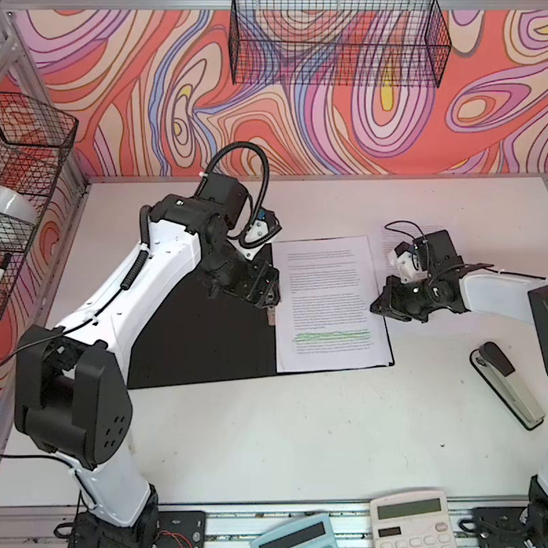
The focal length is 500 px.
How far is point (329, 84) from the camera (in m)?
1.103
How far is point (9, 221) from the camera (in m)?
0.723
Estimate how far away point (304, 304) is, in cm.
100.3
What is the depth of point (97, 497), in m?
0.572
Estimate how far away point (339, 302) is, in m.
1.010
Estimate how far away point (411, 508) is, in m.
0.743
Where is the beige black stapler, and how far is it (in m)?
(488, 356), 0.897 m
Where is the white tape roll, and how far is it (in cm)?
(24, 207), 75.5 cm
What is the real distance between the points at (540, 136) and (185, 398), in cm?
99.2
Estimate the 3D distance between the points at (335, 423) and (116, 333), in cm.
50.6
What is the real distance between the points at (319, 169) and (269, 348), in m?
0.510
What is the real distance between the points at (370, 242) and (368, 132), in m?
0.272
